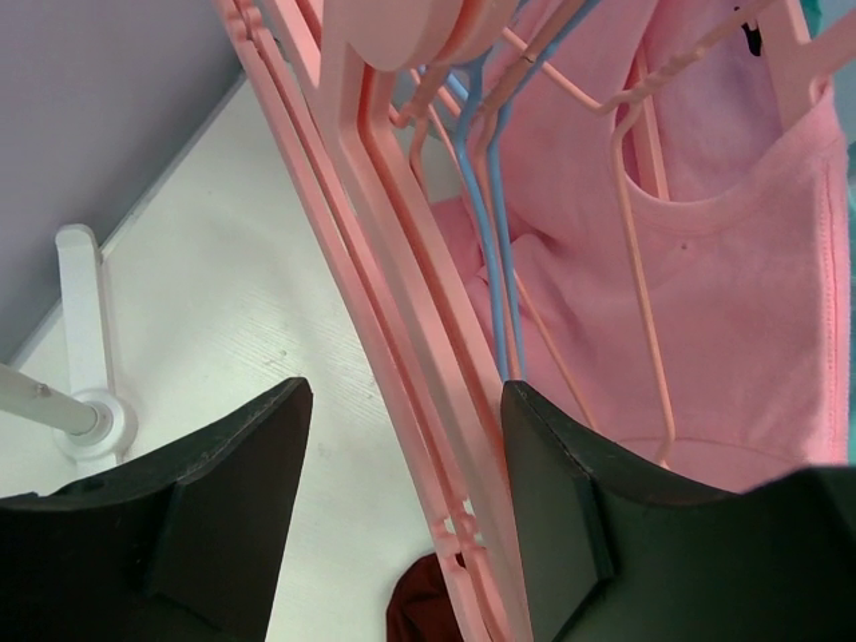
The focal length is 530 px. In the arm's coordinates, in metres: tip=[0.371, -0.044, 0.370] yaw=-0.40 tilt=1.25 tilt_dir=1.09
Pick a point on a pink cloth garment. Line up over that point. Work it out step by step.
Pink cloth garment: pixel (746, 260)
Where the gripper would land: (331, 480)
Error right in the image ≈ 0.156 m
Error up in the image ≈ 0.072 m
Image right, in the arm's axes = (cos(yaw), sin(yaw)) = (cos(-0.40), sin(-0.40)) = (0.921, -0.389)
Image up, in the arm's axes = (-sin(yaw), cos(yaw)) = (0.389, 0.921)
Move = error right × image right + error up × image up = 0.156 × (0.921, -0.389) + 0.072 × (0.389, 0.921) = (0.172, 0.006) m
Target = tip + move = (0.371, -0.044) + (0.172, 0.006) = (0.543, -0.038) m
Length of the move = √(0.172² + 0.006²) = 0.172 m
Lined up already (within 0.02 m)? 0.172 ≥ 0.02, so no
